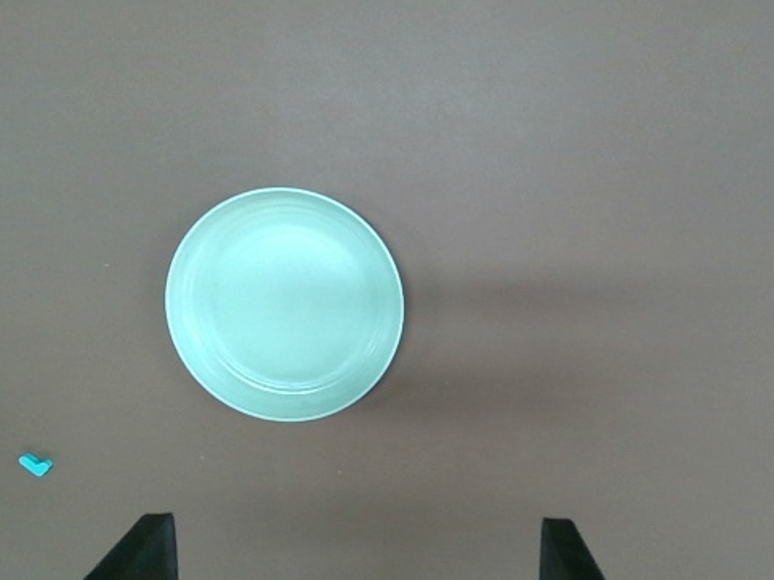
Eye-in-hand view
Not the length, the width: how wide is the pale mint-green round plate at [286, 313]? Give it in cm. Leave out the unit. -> 19.9
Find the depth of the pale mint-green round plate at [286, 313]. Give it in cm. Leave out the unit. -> 53.4
